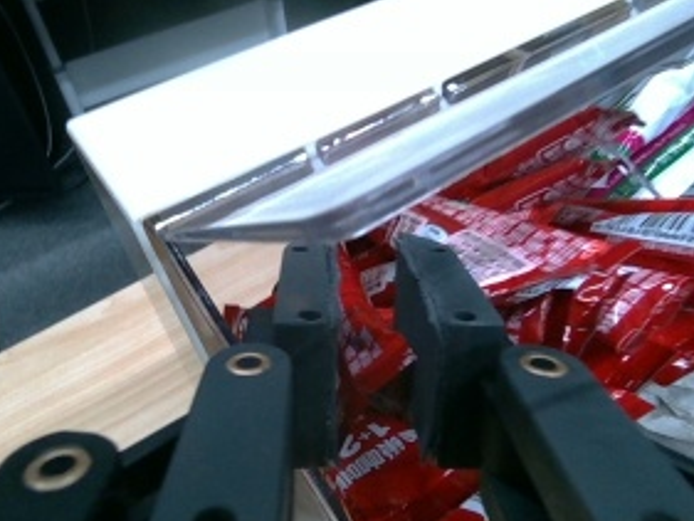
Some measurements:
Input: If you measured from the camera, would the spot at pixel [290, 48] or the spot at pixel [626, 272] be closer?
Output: the spot at pixel [626, 272]
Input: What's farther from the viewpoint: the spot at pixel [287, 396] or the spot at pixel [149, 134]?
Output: the spot at pixel [149, 134]
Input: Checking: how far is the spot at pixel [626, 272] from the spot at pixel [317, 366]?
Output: 3.5 inches
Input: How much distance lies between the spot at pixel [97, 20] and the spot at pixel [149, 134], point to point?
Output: 73.5 inches
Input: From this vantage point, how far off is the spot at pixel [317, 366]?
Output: 3.1 inches
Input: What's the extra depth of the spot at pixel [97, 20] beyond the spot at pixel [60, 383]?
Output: 50.4 inches
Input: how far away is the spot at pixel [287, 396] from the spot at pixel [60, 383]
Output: 15.3 inches
